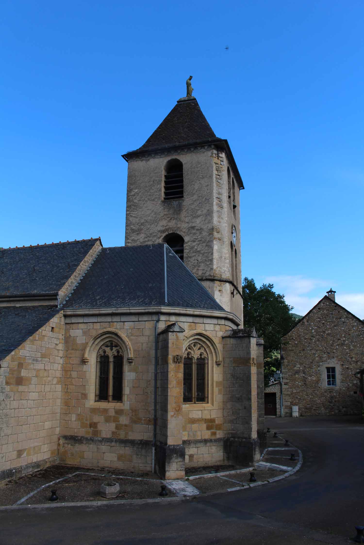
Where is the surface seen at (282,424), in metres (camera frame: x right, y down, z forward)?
(5.29, 8.08, 22.80)

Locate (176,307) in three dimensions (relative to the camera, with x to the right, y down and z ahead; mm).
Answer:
(-166, 973, 12047)

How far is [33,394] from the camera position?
37.1ft

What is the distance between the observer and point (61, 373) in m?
12.6

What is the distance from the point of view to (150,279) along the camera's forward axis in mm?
13555

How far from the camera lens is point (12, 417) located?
10.5 meters

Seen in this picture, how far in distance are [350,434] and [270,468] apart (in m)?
8.39

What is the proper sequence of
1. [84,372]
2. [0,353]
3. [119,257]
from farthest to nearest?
1. [119,257]
2. [84,372]
3. [0,353]

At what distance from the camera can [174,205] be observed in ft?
65.1

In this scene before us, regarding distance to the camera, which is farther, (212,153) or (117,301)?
(212,153)

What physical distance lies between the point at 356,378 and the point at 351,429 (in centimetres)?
641

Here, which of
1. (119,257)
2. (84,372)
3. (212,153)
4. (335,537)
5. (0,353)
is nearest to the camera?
(335,537)

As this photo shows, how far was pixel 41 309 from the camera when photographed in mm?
13078

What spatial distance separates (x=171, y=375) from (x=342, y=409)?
1846 centimetres

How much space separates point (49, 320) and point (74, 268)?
2.70m

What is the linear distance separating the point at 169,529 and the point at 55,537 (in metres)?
1.82

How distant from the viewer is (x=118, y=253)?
15.7 meters

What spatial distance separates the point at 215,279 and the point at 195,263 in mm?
1200

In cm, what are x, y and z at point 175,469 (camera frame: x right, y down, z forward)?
(-16, 481, 1048)

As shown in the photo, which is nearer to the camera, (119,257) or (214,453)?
(214,453)

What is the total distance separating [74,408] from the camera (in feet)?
40.4

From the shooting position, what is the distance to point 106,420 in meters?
11.9

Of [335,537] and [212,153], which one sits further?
[212,153]
